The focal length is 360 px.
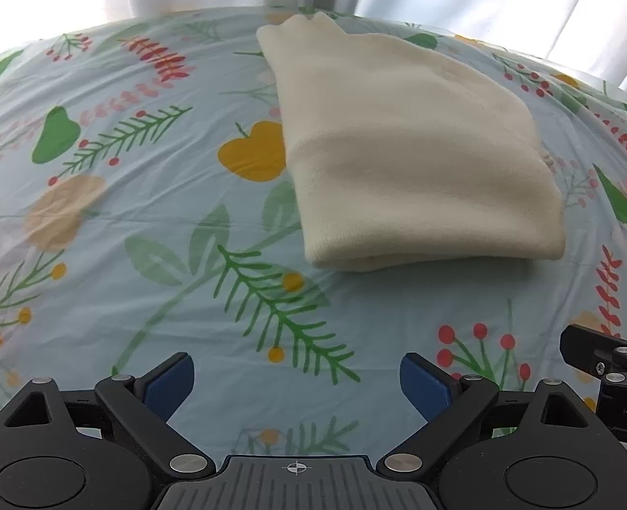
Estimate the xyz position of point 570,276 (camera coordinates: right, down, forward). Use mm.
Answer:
(216, 16, 249)

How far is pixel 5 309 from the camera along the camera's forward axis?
0.197m

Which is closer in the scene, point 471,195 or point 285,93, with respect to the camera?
point 471,195

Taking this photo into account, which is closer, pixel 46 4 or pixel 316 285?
pixel 316 285

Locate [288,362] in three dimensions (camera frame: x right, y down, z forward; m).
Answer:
(-0.014, 0.063, 0.207)

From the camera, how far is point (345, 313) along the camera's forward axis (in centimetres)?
22.3

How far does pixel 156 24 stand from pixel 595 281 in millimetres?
562

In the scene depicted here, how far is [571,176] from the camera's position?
309 millimetres

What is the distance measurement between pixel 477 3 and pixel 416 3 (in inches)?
3.87

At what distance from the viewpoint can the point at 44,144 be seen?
10.93 inches

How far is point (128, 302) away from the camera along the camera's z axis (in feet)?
0.703

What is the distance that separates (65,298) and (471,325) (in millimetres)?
278

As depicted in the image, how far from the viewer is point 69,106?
0.994 feet

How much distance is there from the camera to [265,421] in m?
0.190

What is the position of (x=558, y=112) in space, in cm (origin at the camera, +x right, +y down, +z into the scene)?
(31.2, -18.3, 35.9)

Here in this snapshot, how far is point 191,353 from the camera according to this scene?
0.204m

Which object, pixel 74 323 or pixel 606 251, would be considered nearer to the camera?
pixel 74 323

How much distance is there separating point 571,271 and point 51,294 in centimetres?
40.8

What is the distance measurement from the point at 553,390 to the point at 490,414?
2.0 cm

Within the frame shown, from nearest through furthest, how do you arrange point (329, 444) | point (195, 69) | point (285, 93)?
point (329, 444)
point (285, 93)
point (195, 69)

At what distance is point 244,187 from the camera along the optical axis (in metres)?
0.263

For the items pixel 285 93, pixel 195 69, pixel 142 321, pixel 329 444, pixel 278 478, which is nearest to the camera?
pixel 278 478

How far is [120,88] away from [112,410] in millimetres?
357
